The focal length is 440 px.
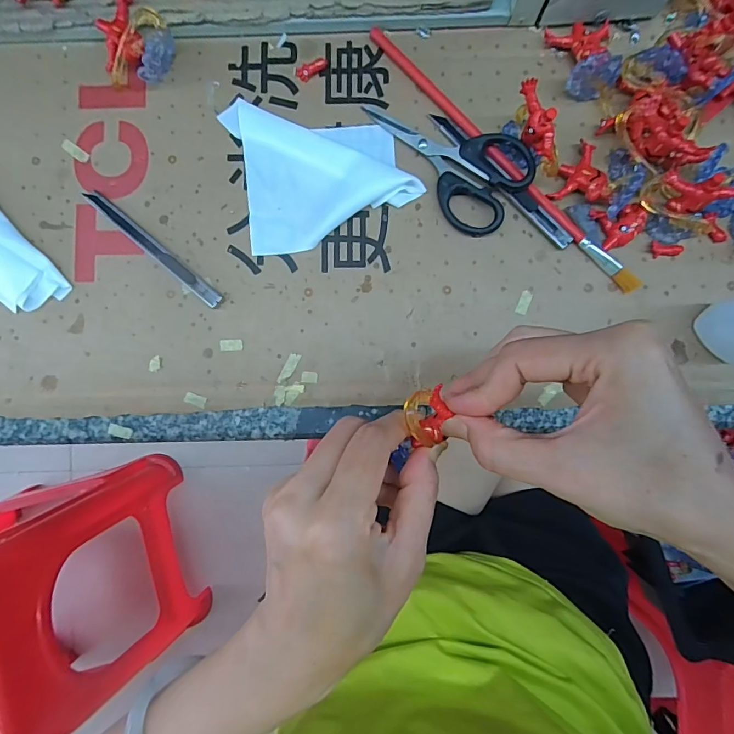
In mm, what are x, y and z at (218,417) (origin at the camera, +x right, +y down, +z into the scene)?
(-109, 37, 321)

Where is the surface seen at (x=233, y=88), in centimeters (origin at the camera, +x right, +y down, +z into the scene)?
(-9.9, -20.6, 32.3)

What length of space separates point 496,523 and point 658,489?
0.282m

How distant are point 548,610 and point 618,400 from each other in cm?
27.1

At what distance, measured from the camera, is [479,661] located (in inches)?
12.16

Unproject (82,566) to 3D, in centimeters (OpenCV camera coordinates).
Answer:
(-72.6, 50.8, 111.5)

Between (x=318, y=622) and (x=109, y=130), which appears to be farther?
(x=109, y=130)

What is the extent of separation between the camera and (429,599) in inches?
13.31

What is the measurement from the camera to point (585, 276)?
31.6 centimetres

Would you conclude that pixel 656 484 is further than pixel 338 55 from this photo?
No

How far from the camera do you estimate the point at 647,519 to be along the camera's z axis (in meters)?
0.156

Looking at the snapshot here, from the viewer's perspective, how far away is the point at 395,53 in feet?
1.059

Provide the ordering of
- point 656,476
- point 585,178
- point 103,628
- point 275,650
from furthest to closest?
point 103,628
point 585,178
point 275,650
point 656,476

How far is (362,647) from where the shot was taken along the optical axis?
182 millimetres

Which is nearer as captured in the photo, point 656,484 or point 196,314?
point 656,484

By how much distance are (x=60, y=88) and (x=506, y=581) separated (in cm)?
51.7

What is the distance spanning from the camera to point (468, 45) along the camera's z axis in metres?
0.323

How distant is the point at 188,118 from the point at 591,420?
335 mm

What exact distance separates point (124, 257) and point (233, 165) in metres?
0.104

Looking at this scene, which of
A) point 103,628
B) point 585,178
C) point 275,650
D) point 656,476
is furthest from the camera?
point 103,628

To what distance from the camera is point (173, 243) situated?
31.6 cm

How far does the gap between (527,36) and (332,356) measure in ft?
0.912

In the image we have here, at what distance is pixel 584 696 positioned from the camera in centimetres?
31.4
